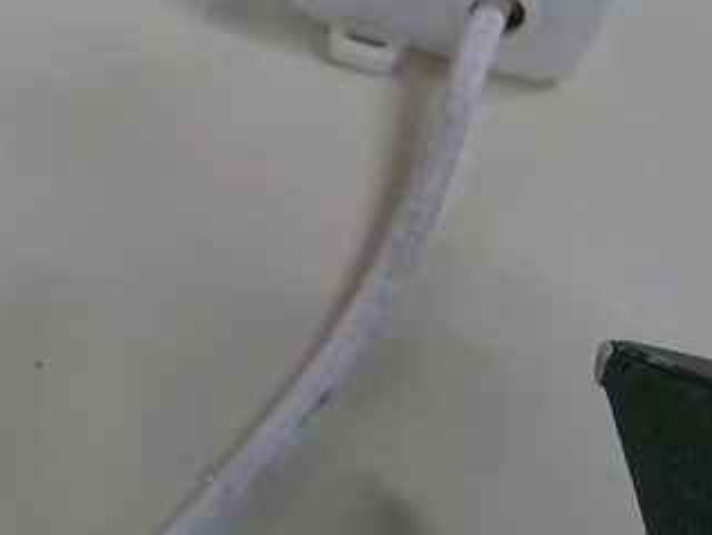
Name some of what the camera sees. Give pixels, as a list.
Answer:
- thin white cord (336,381)

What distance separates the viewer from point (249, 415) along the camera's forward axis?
0.388 ft

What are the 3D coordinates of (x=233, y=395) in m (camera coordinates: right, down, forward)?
(-0.017, 0.018, 0.120)

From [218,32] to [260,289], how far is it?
57mm

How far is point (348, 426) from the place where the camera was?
119mm

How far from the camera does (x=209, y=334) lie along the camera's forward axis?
12.4 cm

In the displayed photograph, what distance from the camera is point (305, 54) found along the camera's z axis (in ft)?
0.53

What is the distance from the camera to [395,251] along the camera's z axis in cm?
13.4

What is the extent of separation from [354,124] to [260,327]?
0.05 metres

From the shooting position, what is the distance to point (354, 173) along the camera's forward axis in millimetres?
149

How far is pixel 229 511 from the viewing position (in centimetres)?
10.9

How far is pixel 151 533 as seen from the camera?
0.11m

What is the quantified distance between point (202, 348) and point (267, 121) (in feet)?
0.15

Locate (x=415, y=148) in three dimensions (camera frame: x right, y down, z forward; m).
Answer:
(0.010, -0.020, 0.154)

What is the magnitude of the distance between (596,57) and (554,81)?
1.1cm
